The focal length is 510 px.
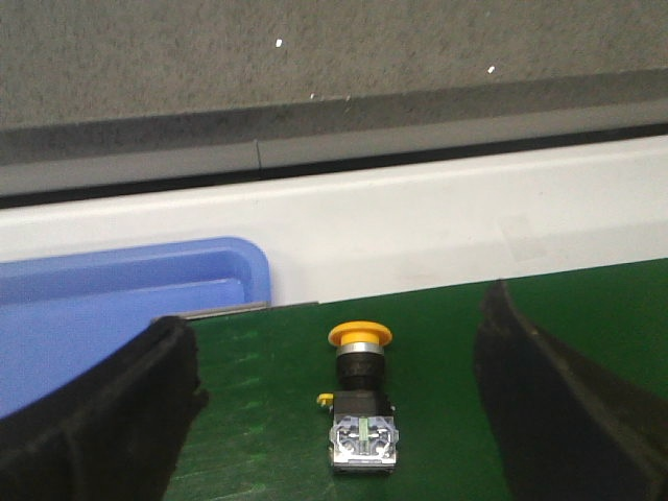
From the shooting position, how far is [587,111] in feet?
1.55

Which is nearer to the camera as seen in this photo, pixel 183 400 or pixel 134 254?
pixel 183 400

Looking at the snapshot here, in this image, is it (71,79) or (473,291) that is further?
(71,79)

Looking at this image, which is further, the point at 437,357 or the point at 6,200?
the point at 6,200

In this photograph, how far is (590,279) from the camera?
35.1cm

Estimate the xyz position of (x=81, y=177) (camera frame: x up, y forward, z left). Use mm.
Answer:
(44, 458, 225)

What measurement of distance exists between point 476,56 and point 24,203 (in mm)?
431

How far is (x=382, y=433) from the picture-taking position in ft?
0.91

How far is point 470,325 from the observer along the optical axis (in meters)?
0.34

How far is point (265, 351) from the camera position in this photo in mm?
326

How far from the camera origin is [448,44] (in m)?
0.47

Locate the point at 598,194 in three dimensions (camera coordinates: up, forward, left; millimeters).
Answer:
(30, 480, -245)

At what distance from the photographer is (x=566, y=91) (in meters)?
0.45

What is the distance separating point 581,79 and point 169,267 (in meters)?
0.38

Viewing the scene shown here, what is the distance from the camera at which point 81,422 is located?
70 mm

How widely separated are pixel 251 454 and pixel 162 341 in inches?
8.83

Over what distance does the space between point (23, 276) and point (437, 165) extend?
14.57 inches
